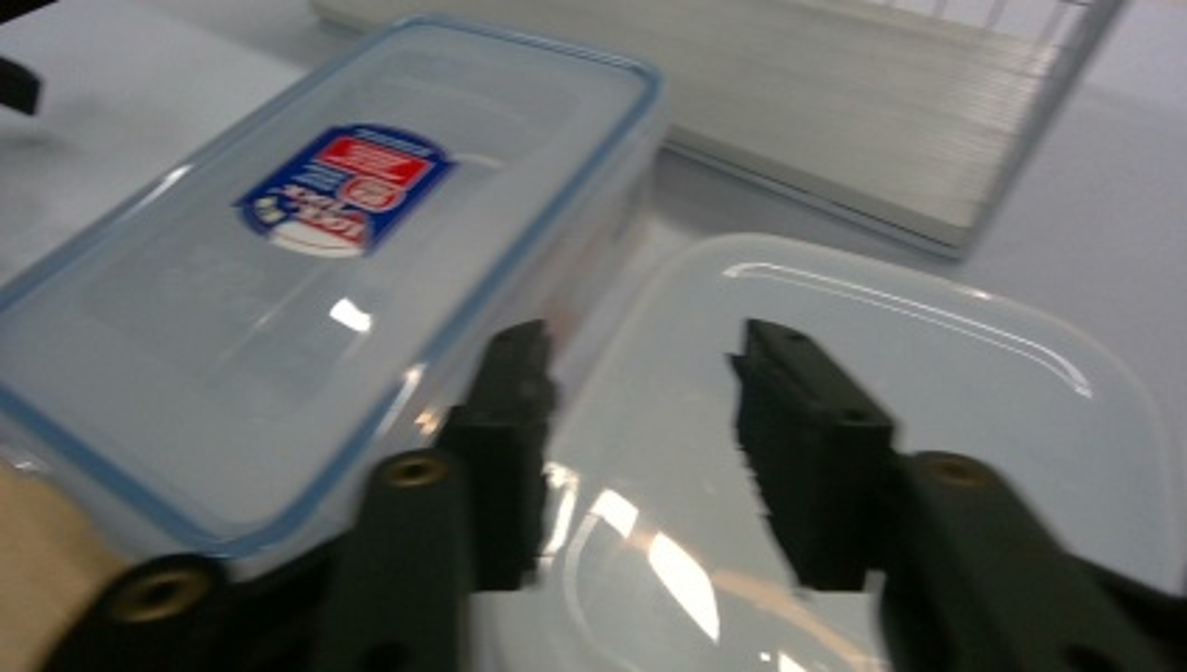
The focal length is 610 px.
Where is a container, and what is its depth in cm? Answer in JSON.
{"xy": [244, 337], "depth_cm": 15.0}
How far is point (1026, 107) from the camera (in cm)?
26.6
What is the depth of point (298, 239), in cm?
16.7
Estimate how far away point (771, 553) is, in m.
0.176
